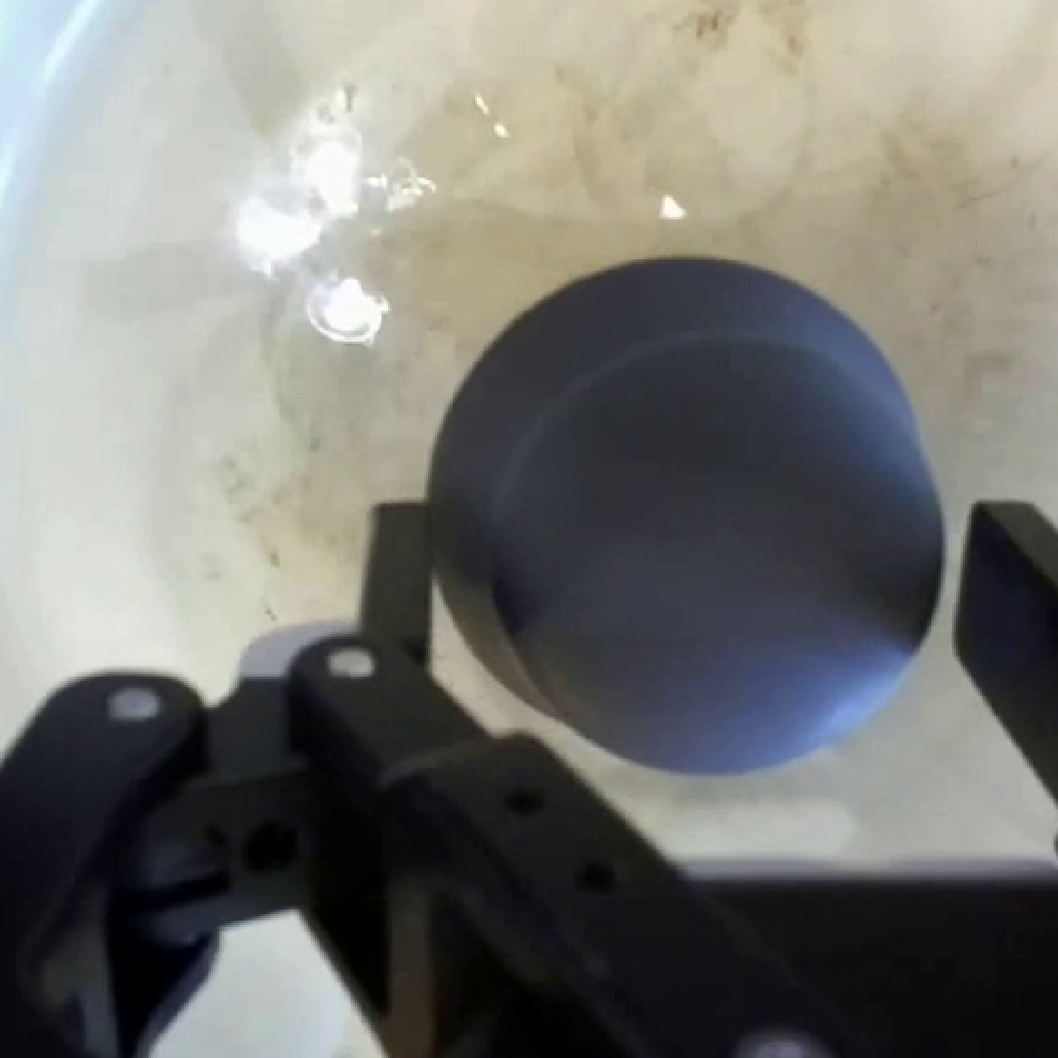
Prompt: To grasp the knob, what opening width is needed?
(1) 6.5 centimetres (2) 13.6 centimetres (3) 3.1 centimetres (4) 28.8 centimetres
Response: (1)

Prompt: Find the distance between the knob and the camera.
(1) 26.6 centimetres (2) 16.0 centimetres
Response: (2)

